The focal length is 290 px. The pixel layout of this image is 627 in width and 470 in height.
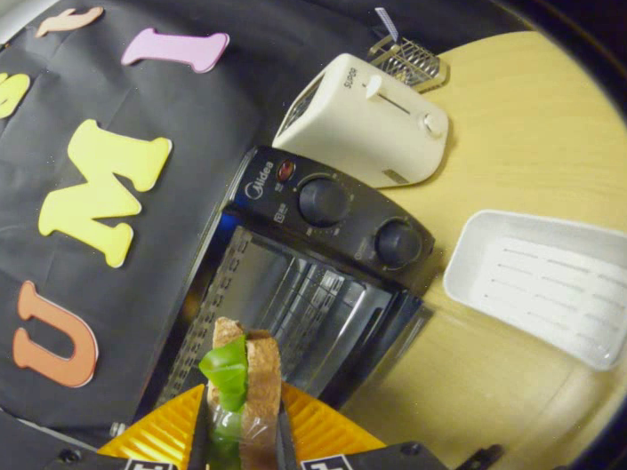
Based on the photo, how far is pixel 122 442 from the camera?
55mm

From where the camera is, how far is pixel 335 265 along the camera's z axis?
0.22 meters

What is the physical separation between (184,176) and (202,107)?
0.20 metres

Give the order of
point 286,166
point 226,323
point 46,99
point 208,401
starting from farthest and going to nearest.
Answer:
1. point 46,99
2. point 286,166
3. point 226,323
4. point 208,401

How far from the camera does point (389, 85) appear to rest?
0.27m

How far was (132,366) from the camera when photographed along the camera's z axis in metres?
0.56

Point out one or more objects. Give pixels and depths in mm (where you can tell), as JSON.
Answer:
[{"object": "white toaster", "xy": [367, 119], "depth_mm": 269}, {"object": "wire basket", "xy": [406, 57]}, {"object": "white tray", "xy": [544, 283]}]

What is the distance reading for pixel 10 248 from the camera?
1.426 feet

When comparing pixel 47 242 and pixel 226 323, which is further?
pixel 47 242

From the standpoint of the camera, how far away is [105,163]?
53.6cm

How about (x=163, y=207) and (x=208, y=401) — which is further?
(x=163, y=207)

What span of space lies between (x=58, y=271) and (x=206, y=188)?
0.46 meters

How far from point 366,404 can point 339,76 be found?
36.4 cm

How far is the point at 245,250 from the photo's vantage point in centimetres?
20.3

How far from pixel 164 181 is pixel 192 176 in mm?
66

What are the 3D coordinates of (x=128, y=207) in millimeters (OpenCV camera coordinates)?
(-420, -87, 563)

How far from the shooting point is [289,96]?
2.099 ft

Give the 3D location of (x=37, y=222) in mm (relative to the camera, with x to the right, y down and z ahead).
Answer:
(-679, -69, 472)
